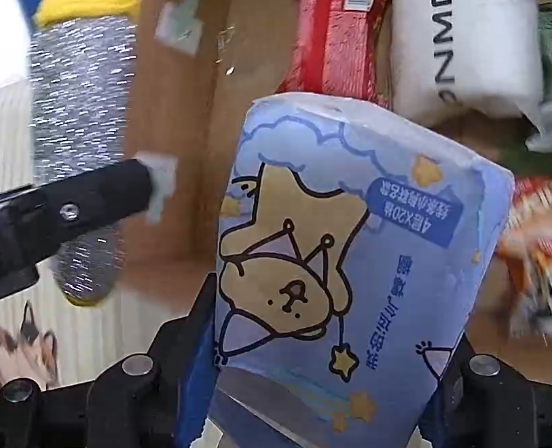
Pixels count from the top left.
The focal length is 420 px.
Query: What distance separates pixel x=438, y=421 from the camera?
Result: About 72 mm
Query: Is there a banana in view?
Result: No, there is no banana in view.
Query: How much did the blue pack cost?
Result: I can't tell the blue pack's price from the photo.
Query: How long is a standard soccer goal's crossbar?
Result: A standard soccer goal is about 7.32 metres wide between its posts.
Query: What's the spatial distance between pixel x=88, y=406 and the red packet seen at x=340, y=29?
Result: About 247 mm
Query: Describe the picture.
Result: A black gripper holds a blue pack with a cartoon animal on it above a cardboard box containing other packages, with a shiny silver and yellow item to the left.
